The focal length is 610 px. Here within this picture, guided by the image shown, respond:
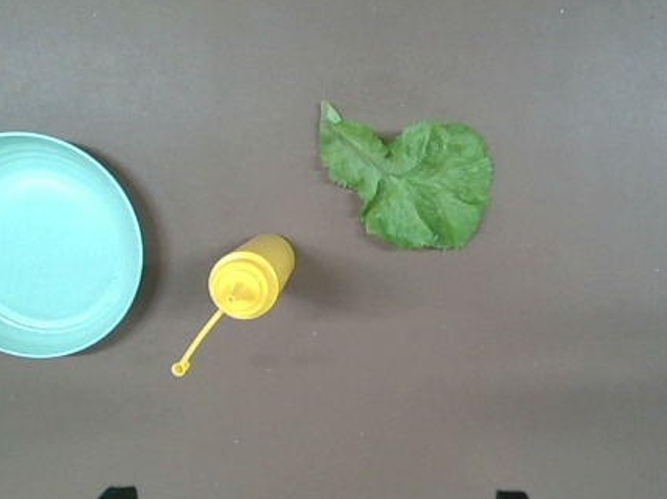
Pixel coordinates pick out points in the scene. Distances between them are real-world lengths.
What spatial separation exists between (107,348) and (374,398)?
0.257m

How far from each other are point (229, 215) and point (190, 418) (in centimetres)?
20.1

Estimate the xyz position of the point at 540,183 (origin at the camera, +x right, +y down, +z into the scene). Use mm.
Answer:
(185, -58, 535)

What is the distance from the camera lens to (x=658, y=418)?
1.832 ft

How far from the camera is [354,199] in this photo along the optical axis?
545 millimetres

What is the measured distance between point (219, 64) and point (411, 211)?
20.7 cm

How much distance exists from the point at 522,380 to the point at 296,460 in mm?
231

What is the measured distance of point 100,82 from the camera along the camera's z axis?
541 millimetres

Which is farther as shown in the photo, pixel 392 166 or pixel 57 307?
pixel 57 307

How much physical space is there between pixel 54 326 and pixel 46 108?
0.194 meters

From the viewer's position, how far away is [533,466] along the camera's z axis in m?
0.571

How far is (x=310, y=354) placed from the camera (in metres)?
0.567

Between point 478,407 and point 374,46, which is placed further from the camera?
point 478,407

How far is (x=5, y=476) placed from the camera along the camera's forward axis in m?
0.599

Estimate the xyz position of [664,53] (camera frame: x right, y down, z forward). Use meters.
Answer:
(0.285, -0.169, 0.515)

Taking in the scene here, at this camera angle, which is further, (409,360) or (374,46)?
(409,360)

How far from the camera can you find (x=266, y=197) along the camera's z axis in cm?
54.9

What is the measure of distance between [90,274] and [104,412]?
0.136 meters

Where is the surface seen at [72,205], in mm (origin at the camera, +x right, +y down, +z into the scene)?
(-232, -38, 552)

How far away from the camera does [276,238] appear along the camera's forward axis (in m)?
0.542

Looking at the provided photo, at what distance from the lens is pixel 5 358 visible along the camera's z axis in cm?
58.2
